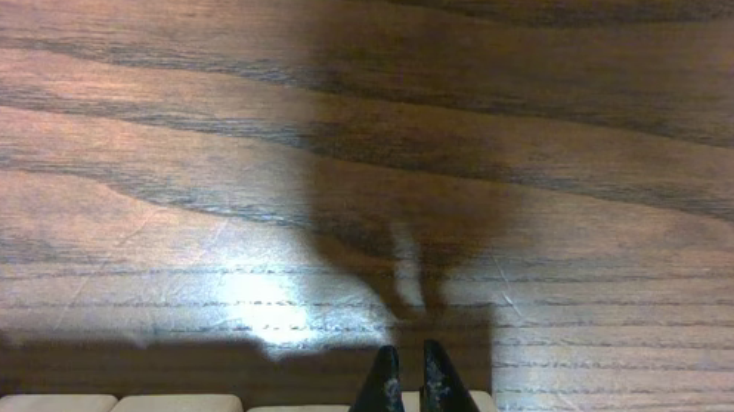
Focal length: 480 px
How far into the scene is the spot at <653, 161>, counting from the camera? Approximately 9.6 cm.
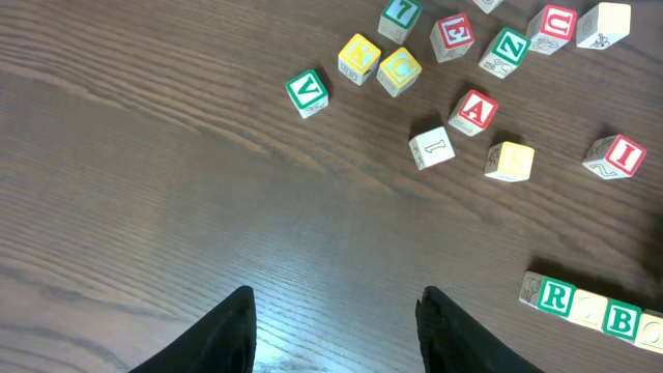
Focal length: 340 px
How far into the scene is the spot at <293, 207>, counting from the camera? Approximately 33.6 cm.
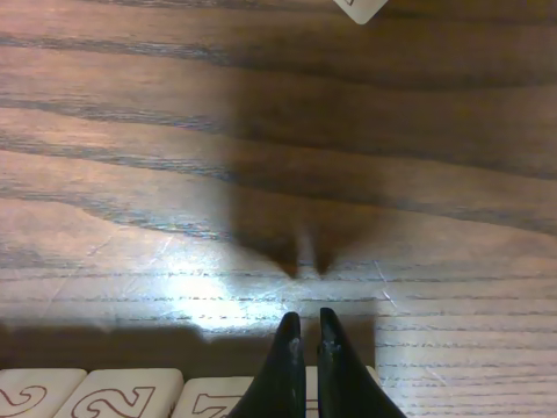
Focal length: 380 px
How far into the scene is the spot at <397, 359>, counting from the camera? Approximately 11.5 cm.
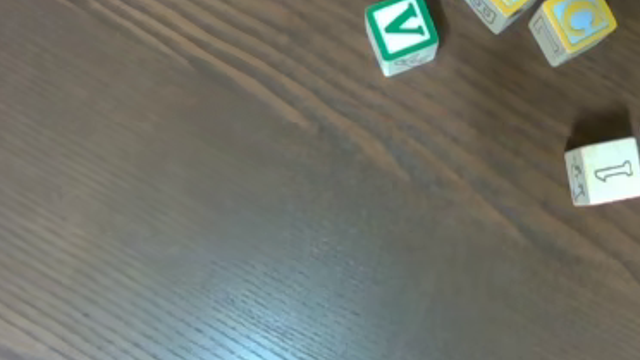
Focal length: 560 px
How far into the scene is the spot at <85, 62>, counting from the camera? Approximately 33.7 cm.
